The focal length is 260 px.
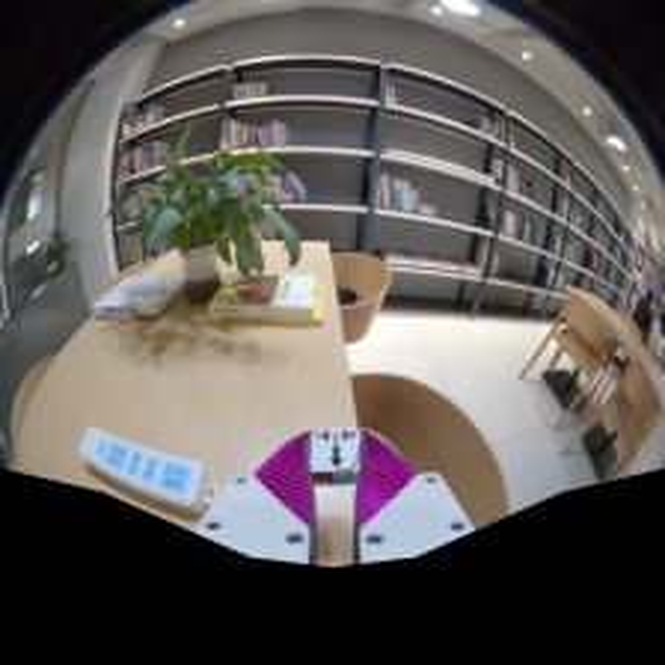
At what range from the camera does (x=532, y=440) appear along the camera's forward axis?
1.015 m

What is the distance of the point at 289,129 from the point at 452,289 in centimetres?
204.9

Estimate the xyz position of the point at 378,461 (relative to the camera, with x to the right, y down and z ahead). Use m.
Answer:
(0.022, 0.063, 0.114)

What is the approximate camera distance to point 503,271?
216.4 centimetres

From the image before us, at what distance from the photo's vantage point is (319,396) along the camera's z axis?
338 millimetres

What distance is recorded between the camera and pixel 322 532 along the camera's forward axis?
18.6cm

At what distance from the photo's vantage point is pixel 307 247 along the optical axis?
0.925 metres

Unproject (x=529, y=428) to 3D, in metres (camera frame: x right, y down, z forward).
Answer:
(1.145, 0.566, 1.093)

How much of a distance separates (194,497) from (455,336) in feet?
6.643

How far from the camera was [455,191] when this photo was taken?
1.785 m

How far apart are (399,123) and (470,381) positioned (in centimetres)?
194.6

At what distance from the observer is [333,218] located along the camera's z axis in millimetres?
1935

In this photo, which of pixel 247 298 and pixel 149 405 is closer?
pixel 149 405

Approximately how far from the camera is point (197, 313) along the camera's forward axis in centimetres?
48.9

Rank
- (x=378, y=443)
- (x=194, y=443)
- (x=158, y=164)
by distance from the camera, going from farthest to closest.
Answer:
(x=158, y=164)
(x=194, y=443)
(x=378, y=443)

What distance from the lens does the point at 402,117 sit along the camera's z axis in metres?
1.345

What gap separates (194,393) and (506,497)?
43.2 centimetres

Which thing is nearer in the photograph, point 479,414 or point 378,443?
point 378,443

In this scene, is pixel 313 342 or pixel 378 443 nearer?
pixel 378 443

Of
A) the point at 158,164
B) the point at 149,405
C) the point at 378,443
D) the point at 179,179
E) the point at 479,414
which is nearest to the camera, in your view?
the point at 378,443

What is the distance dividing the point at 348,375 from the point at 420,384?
121mm

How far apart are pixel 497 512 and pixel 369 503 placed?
0.893 feet

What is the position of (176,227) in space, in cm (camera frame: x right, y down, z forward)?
(-26.0, -17.4, 34.8)
